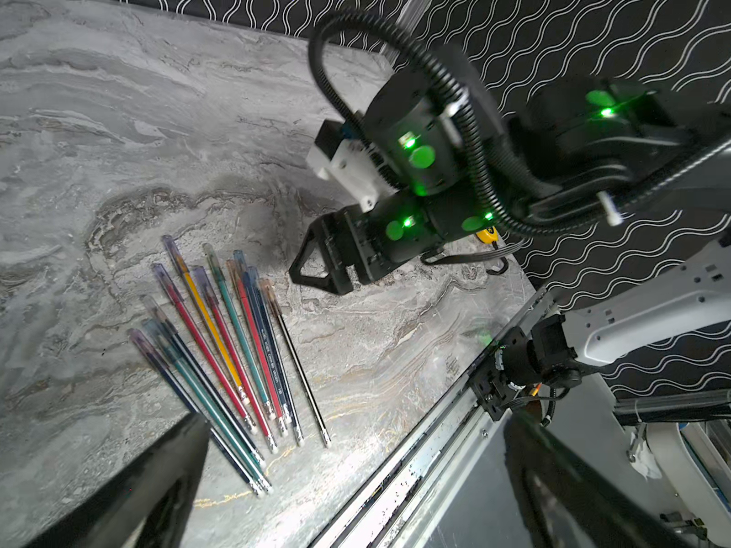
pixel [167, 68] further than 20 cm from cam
yes
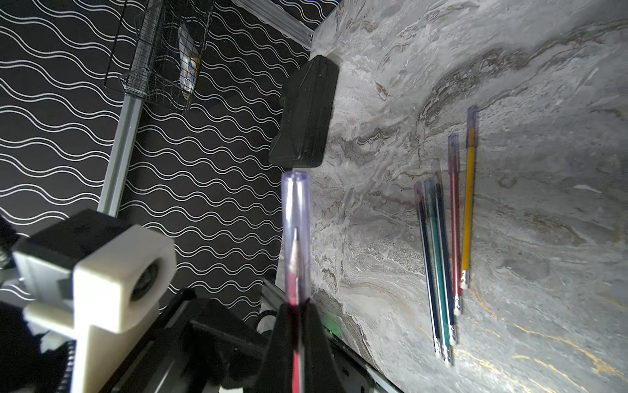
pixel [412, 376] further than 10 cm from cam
yes
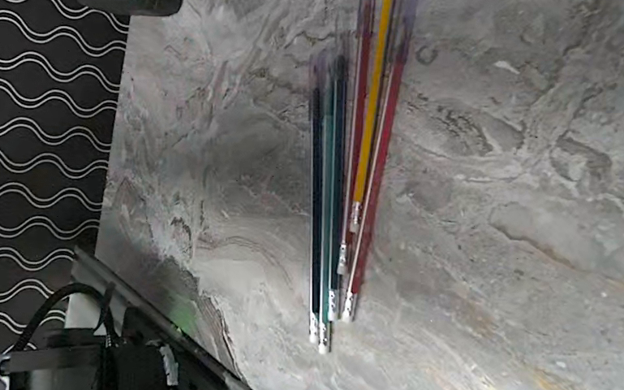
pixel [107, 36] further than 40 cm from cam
yes
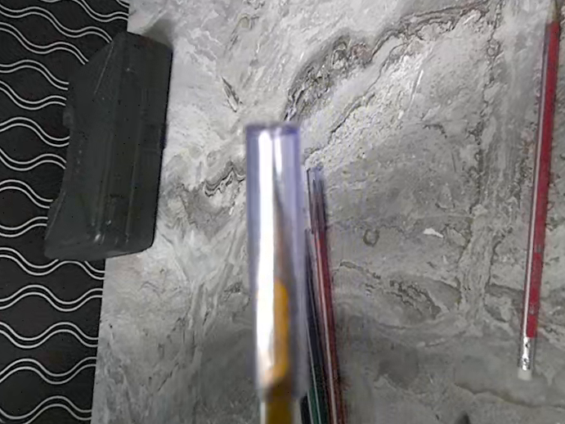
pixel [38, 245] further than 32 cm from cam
yes
